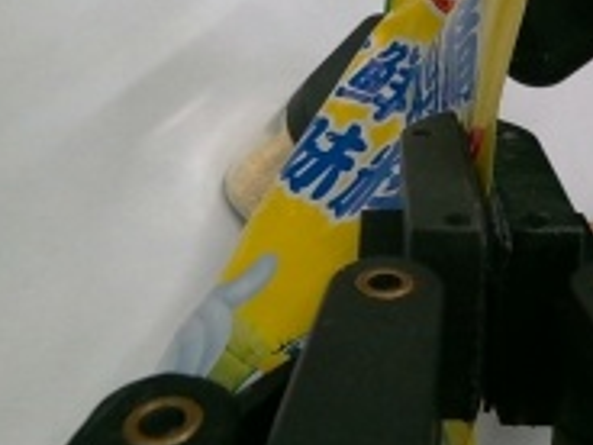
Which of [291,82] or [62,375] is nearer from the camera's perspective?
[62,375]

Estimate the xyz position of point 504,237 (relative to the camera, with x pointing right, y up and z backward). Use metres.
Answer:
(0.025, -0.002, -0.083)

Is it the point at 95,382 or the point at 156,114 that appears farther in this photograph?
the point at 156,114

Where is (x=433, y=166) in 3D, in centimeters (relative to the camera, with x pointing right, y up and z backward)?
(1.9, 0.8, -9.5)

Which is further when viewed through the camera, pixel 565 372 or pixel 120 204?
pixel 120 204

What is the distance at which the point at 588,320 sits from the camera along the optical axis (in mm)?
67

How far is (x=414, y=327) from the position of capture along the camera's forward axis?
0.222 feet

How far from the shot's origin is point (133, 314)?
27.3cm

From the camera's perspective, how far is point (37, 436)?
9.75 inches

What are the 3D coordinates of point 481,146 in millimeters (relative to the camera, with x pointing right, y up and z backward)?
(27, 11, -97)

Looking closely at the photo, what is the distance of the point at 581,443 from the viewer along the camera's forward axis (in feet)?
0.251

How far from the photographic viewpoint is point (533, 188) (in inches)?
3.54

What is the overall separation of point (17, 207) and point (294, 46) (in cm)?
15.1

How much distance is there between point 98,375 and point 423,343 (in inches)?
8.49

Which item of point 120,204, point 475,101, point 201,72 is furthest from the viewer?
point 201,72

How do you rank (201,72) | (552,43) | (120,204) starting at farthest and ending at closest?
1. (201,72)
2. (120,204)
3. (552,43)

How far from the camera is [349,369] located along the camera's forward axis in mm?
63

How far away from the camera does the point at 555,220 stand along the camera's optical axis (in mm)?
81

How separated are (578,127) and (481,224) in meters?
0.380

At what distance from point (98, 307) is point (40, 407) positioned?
3.8cm

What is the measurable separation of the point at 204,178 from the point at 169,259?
39mm

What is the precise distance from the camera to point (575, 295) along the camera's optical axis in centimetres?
7.0

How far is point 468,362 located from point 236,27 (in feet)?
0.923
